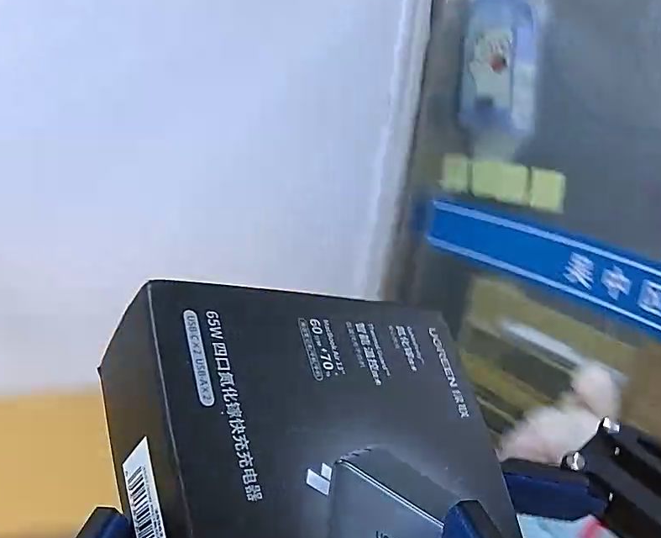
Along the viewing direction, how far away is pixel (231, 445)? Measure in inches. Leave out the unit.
4.0
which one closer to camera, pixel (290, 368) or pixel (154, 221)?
pixel (290, 368)
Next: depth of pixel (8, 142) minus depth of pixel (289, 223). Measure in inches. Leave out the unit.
-13.0
